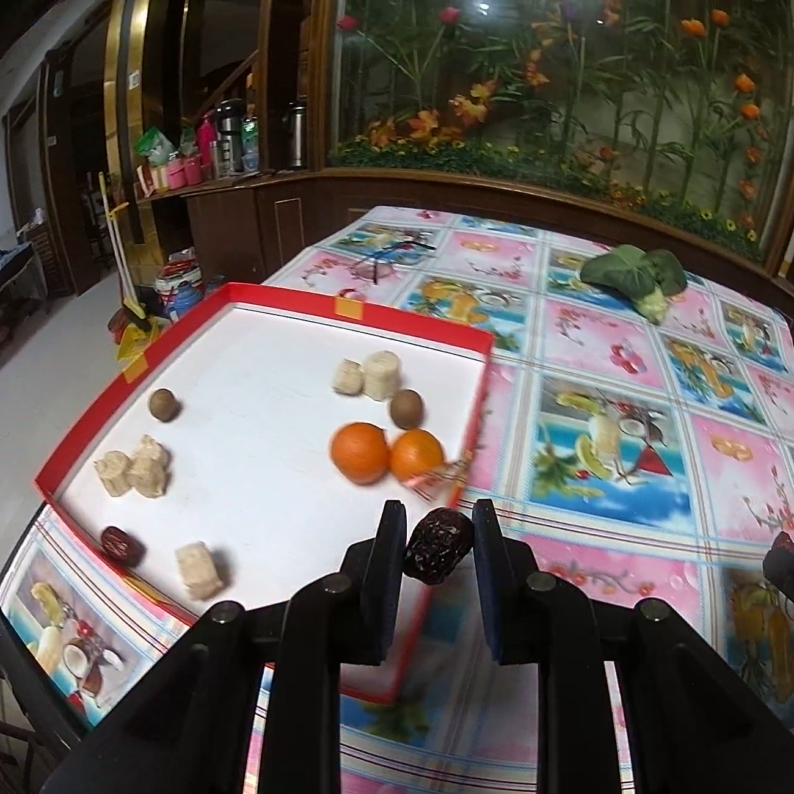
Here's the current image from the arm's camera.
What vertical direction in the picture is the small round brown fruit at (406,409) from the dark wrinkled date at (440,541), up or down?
up
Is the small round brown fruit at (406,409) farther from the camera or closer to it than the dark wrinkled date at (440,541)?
farther
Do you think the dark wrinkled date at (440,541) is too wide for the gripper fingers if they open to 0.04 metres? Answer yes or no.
no
